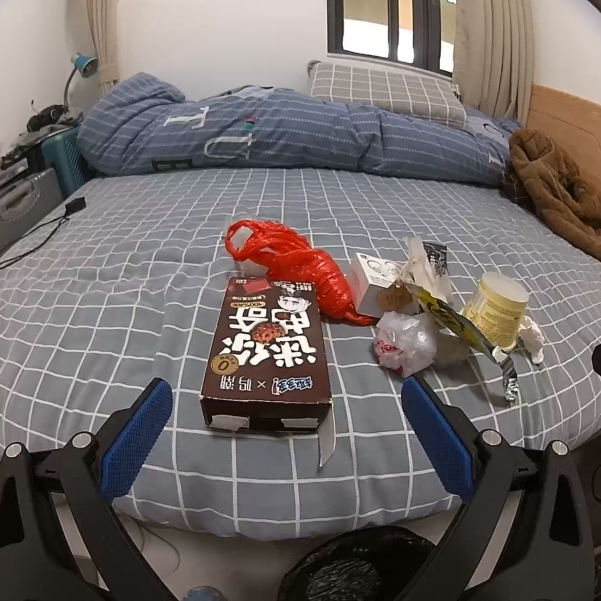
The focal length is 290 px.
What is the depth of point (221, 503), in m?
0.182
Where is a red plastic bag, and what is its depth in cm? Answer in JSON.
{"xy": [297, 263], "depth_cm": 31.6}
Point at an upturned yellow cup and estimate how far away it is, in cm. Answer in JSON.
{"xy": [496, 309], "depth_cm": 24.2}
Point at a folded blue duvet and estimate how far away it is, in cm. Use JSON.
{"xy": [279, 133], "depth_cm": 72.7}
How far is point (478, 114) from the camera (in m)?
0.853
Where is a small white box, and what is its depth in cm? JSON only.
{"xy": [376, 281], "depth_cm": 28.6}
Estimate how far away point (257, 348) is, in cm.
22.0
